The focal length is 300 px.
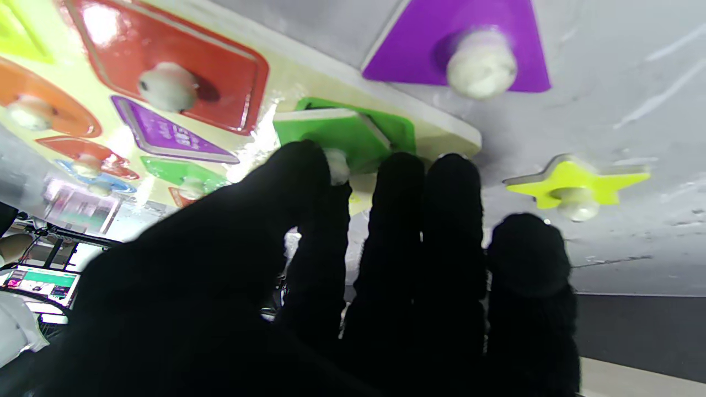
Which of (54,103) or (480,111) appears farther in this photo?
(54,103)

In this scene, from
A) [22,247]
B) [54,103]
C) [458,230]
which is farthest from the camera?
[22,247]

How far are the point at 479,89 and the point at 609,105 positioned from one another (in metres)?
0.043

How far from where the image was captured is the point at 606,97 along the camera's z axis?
0.075 metres

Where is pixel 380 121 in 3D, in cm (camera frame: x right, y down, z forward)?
(0.8, -2.3, 9.3)

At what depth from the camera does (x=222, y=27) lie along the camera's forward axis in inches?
2.80

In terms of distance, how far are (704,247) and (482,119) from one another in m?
0.165

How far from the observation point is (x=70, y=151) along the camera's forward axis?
16.4cm

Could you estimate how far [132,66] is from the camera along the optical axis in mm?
89

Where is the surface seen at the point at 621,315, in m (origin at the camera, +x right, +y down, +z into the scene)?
(0.283, 0.129, 0.316)

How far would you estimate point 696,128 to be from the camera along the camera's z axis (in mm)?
79

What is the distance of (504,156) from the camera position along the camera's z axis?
0.107 meters

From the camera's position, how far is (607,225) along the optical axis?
0.488ft

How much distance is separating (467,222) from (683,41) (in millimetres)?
60

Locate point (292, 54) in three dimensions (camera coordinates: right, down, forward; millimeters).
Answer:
(-16, -35, 76)

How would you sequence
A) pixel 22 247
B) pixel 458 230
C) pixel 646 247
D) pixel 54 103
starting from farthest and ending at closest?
1. pixel 22 247
2. pixel 646 247
3. pixel 54 103
4. pixel 458 230

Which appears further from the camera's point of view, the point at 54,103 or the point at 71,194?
the point at 71,194

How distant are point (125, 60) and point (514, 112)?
4.46 inches

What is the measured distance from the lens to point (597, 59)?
0.065 metres

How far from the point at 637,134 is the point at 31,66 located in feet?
0.621

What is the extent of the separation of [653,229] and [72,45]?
0.240 metres

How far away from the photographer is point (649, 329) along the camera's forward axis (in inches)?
11.59

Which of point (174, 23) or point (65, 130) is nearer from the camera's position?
point (174, 23)
